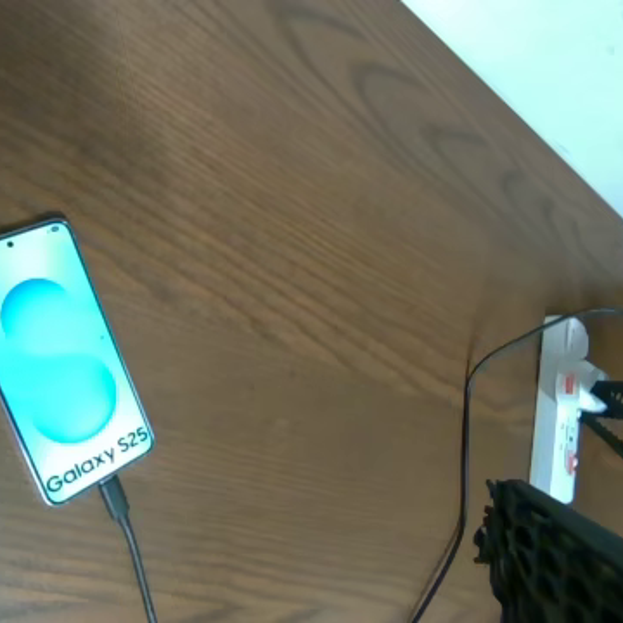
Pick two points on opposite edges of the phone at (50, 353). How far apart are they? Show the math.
Actual span ≈ 14.3 cm
Edges: (2, 235), (102, 479)
Span in pixels = √((102 − 2)² + (479 − 235)²) = 264 px
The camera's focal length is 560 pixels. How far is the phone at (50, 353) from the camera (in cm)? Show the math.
Distance from the camera = focal length × actual span ÷ span in pixels = 560 × 14.3 ÷ 264 = 30.3 cm
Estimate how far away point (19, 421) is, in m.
0.292
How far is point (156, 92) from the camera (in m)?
0.361
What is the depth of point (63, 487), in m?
0.303
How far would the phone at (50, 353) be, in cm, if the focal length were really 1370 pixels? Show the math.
Distance from the camera = focal length × actual span ÷ span in pixels = 1370 × 14.3 ÷ 264 = 74.2 cm
